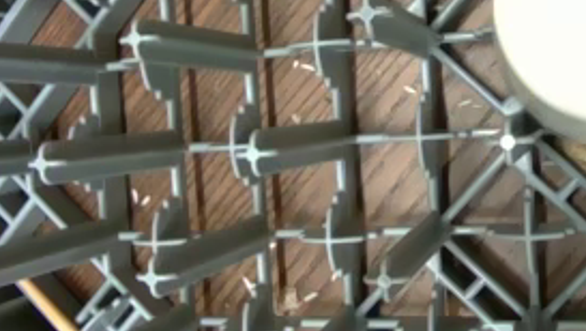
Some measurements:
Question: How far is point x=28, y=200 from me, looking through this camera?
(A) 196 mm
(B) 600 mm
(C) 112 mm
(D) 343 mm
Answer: D

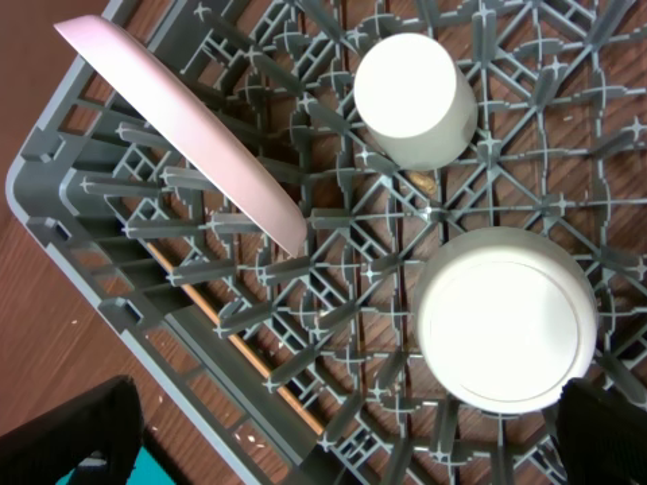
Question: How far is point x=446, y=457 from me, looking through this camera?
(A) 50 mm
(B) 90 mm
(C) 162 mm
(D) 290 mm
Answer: D

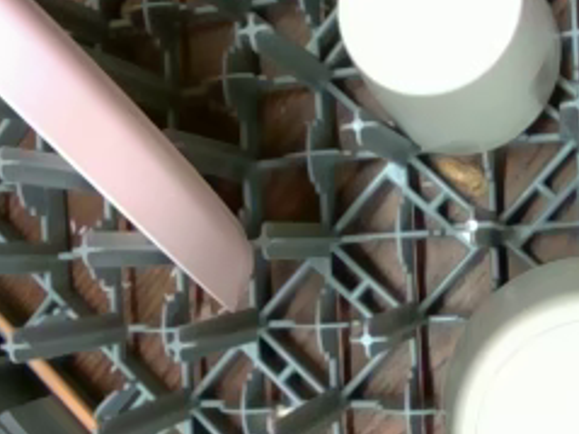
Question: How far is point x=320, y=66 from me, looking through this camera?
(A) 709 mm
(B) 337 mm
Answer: B

